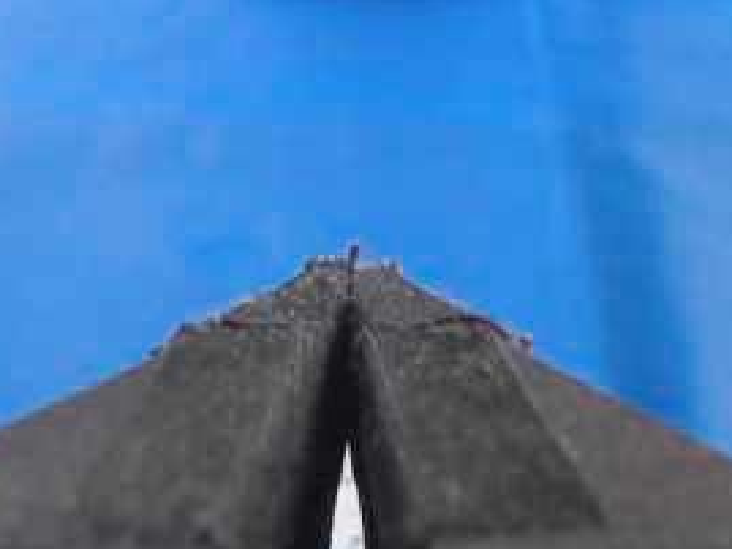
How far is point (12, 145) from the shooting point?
2.152 ft

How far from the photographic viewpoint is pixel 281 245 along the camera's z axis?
607mm

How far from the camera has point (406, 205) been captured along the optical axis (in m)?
0.631

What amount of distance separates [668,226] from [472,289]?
0.083 meters

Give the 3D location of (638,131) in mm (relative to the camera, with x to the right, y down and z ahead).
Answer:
(106, -56, 678)

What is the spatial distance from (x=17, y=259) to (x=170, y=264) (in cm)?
5.3

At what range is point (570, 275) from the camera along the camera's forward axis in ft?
1.959

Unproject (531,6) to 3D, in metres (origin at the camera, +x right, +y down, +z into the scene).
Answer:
(0.073, -0.118, 0.760)

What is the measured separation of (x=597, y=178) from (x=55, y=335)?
21.4 cm

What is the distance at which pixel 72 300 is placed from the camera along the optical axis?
57.7cm

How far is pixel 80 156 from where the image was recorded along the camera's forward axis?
65.2cm

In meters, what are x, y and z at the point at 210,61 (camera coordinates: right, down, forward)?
(-0.064, -0.088, 0.713)

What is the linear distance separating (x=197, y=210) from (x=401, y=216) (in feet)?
0.242

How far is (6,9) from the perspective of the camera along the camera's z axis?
744 millimetres

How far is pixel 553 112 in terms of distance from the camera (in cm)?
68.6

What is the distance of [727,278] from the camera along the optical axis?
598mm

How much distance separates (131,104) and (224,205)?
8.1cm
